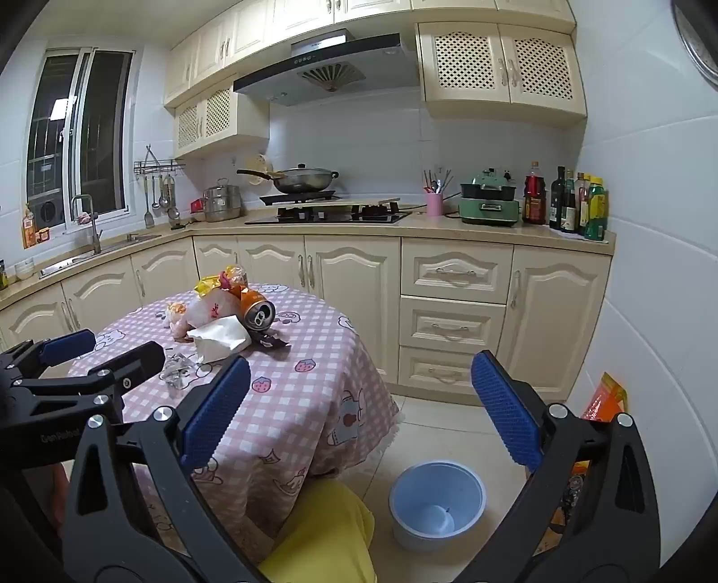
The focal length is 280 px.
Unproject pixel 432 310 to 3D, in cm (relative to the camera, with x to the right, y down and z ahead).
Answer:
(26.9, 13.0, 101.8)

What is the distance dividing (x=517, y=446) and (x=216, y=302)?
42.6 centimetres

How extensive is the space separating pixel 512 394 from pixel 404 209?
56.20 inches

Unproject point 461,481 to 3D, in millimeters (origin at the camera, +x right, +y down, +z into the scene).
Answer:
(277, 571, 573)

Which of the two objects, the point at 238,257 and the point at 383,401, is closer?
the point at 383,401

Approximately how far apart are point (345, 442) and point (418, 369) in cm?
83.9

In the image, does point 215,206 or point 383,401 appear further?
point 215,206

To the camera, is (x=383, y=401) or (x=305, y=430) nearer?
(x=305, y=430)

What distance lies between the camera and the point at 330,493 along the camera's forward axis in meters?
0.327

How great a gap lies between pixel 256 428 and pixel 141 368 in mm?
185

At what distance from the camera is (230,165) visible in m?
1.838

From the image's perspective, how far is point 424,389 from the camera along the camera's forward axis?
114.9 centimetres

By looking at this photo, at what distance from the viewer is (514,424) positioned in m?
0.074

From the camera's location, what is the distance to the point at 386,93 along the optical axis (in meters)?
1.317

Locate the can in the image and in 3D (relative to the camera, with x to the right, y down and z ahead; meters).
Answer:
(256, 311), at (-0.162, 0.054, 0.407)

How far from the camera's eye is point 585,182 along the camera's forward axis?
2.495 feet

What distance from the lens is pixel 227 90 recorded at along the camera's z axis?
52.05 inches

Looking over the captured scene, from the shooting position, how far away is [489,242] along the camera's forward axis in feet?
2.843
